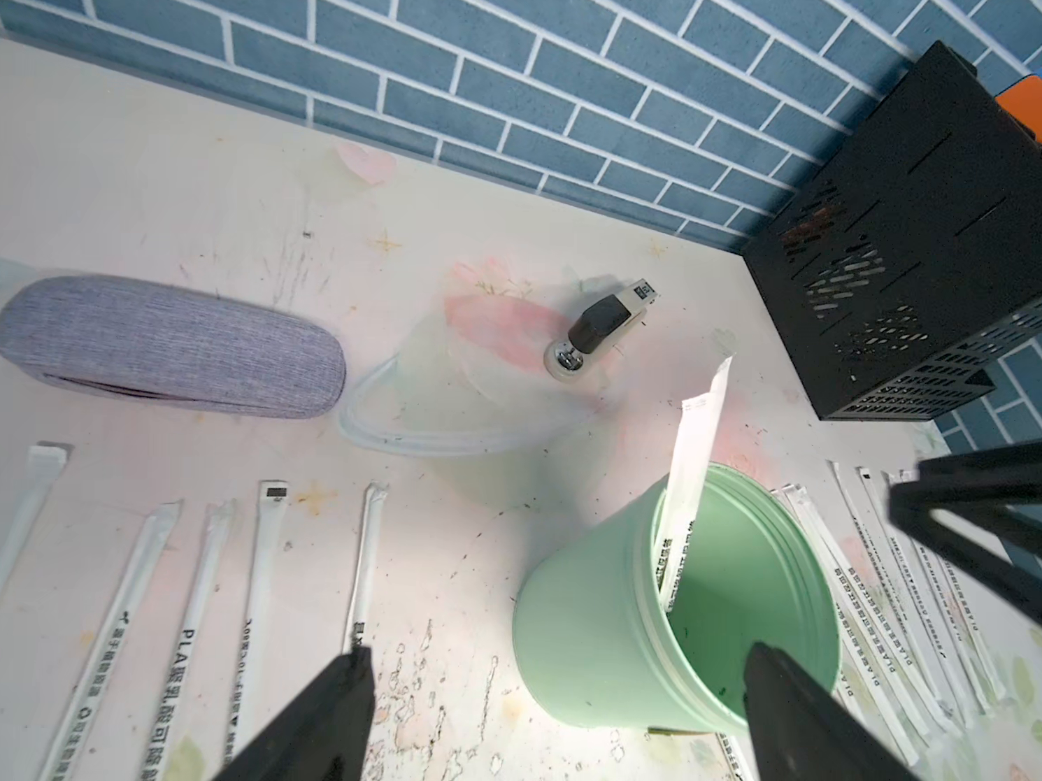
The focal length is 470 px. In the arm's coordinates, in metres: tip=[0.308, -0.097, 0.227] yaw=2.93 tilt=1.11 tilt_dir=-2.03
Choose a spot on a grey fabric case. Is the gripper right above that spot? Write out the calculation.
Grey fabric case: at (168, 349)
Spot straight below the gripper: (384, 700)
Error right in the picture ≈ -0.149 m
Error up in the picture ≈ 0.153 m
Picture right, in the arm's axes = (cos(yaw), sin(yaw)) = (cos(2.93), sin(2.93)) = (-0.978, 0.210)
Picture up, in the arm's axes = (-sin(yaw), cos(yaw)) = (-0.210, -0.978)
Move = error right × picture right + error up × picture up = -0.149 × (-0.978, 0.210) + 0.153 × (-0.210, -0.978) = (0.114, -0.181) m
Goal = tip + move = (0.308, -0.097) + (0.114, -0.181) = (0.422, -0.278) m
Distance to move = √(0.114² + (-0.181)²) = 0.214 m
Lined up (within 0.02 m)? 0.214 ≥ 0.02, so no
